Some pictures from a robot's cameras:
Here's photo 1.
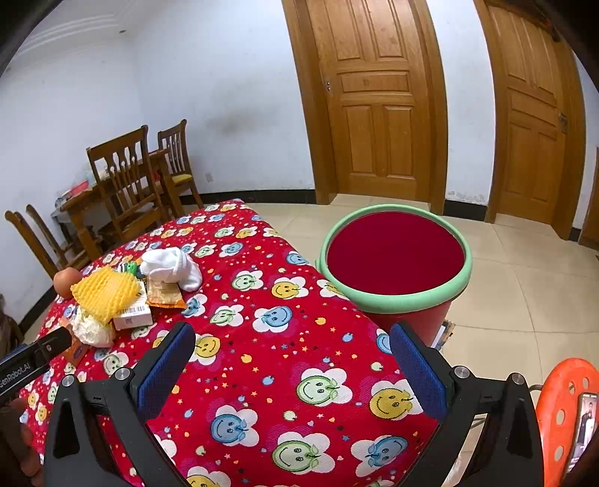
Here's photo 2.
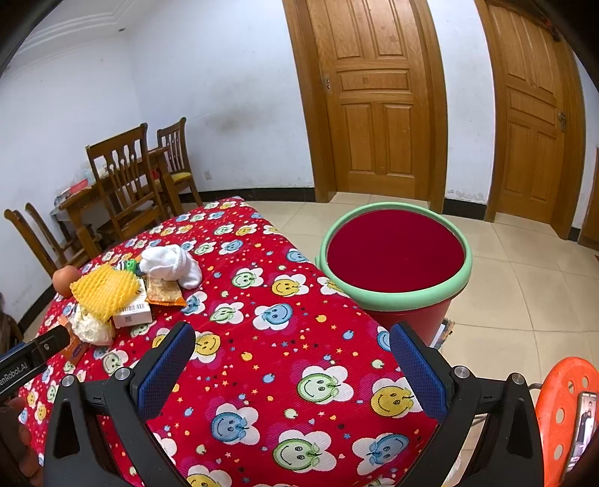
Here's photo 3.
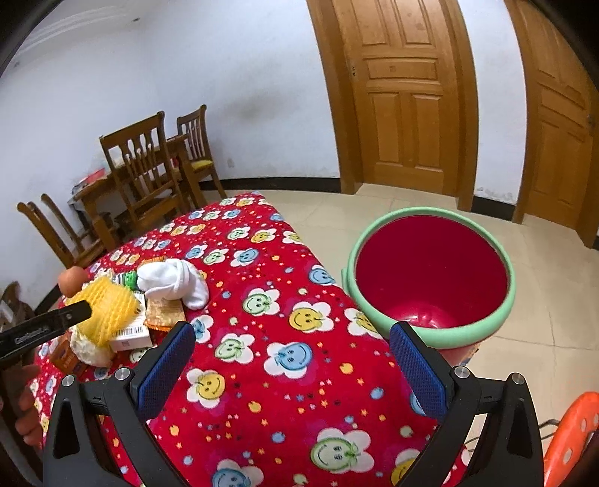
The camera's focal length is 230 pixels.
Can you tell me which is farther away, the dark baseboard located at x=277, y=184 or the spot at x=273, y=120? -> The farther one is the dark baseboard located at x=277, y=184.
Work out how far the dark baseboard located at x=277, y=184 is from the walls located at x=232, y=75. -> ~1.1 m
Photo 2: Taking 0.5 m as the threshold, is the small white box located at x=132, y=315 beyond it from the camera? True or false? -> False.
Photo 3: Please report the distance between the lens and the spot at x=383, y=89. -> Close to 1.2 m.
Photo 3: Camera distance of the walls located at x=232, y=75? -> Estimated at 1.4 m.
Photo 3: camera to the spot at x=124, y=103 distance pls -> It's roughly 1.6 m from the lens.
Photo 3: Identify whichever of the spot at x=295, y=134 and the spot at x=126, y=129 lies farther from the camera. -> The spot at x=295, y=134 is the more distant one.
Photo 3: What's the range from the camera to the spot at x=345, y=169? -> Its depth is about 1.6 m.
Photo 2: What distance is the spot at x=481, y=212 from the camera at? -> 1.2 m from the camera.
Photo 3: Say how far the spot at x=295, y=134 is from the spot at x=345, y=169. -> I get 0.5 m.
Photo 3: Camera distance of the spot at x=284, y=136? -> Roughly 1.7 m from the viewpoint.
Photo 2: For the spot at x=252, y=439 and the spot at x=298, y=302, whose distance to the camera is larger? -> The spot at x=298, y=302 is the farther one.
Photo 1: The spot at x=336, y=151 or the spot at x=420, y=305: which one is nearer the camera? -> The spot at x=420, y=305, I think.
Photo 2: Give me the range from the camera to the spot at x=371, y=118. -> Somewhere near 1.4 m.
